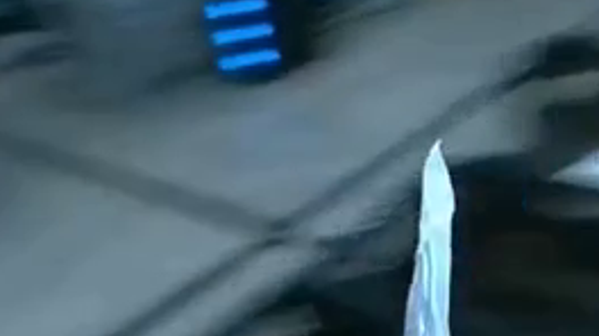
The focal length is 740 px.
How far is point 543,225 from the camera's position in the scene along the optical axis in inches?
13.37

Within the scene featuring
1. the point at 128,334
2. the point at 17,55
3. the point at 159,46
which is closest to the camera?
the point at 128,334

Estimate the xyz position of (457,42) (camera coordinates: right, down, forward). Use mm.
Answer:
(750, -586, 3535)

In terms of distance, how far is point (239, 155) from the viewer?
281.3cm

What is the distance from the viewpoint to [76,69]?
389.2 cm

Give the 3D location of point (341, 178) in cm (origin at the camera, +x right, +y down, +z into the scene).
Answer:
(14.2, 3.9, 245.1)

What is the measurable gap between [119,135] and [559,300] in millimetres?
3120

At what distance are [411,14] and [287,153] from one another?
1.752 metres

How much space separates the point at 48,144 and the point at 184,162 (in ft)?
2.804

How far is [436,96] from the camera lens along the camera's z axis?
297.0cm

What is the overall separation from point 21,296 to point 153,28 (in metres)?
1.796

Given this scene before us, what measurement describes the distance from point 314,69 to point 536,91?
3123mm

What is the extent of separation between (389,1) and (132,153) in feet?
6.896

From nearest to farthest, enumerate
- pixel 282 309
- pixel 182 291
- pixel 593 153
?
pixel 282 309, pixel 593 153, pixel 182 291

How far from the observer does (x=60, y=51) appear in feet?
12.475

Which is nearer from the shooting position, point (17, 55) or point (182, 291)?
point (182, 291)

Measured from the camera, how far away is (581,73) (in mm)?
518

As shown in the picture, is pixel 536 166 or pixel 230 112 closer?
pixel 536 166

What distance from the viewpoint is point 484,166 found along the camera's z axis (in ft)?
1.162

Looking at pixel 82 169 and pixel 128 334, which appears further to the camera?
pixel 82 169

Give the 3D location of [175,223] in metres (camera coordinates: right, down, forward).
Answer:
(-0.387, 0.180, 2.344)

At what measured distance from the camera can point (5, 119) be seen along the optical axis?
381.7 centimetres

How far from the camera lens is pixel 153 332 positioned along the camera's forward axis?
1.798m
